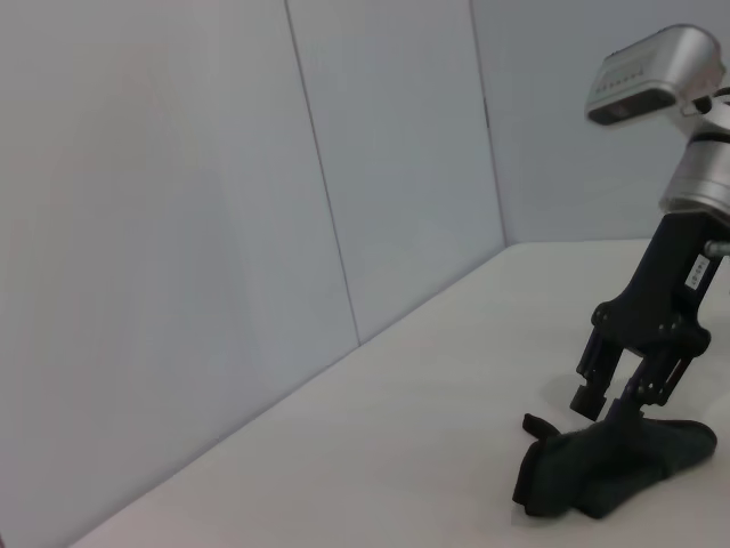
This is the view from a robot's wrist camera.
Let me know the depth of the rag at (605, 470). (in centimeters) 42.3 cm from the camera.
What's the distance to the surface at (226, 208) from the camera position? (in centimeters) The surface at (226, 208) sits about 63.4 cm away.
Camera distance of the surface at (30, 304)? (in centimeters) It's roughly 49.7 cm from the lens.
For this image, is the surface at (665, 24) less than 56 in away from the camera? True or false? true
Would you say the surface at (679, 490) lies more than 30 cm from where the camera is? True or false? true
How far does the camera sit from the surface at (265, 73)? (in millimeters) It's about 670 mm away.
